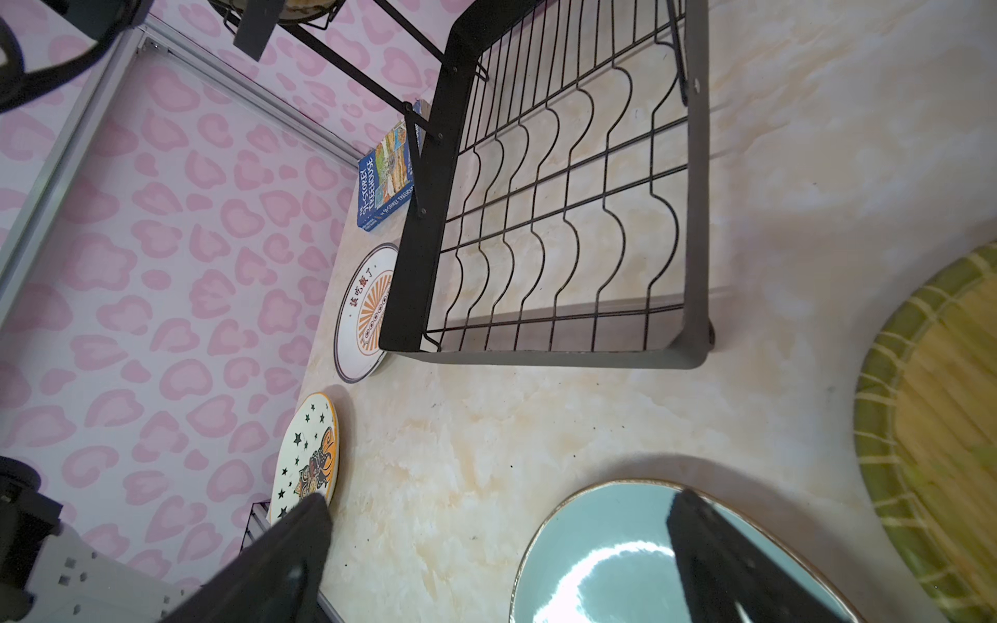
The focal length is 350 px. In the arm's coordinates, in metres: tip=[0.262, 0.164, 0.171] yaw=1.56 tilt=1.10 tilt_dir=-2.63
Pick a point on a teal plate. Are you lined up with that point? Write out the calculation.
Teal plate: pixel (597, 567)
Where the gripper would land if lowered vertically: (689, 493)
Offset right in the image ≈ -0.058 m
Offset up in the image ≈ -0.040 m
Image right, in the arm's axes = (cos(yaw), sin(yaw)) = (cos(1.56), sin(1.56)) = (0.011, 1.000)
Image up, in the arm's axes = (-sin(yaw), cos(yaw)) = (-1.000, 0.011)
Move = offset right × image right + offset up × image up = -0.058 × (0.011, 1.000) + (-0.040) × (-1.000, 0.011) = (0.039, -0.058) m
Goal = tip + move = (0.262, 0.164) + (0.039, -0.058) = (0.301, 0.106) m
Length of the move = √(0.039² + (-0.058)²) = 0.070 m
Lined up (within 0.02 m)? 0.070 ≥ 0.02, so no
